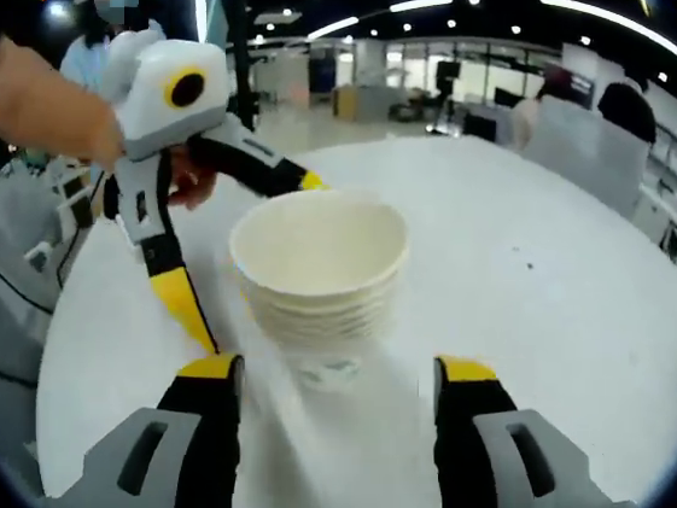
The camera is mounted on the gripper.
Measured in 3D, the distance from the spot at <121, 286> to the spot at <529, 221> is 0.59 metres.
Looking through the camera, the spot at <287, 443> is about 0.13 metres away.
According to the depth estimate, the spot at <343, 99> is 4.72 metres from the camera.
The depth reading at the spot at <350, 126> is 4.65 metres.
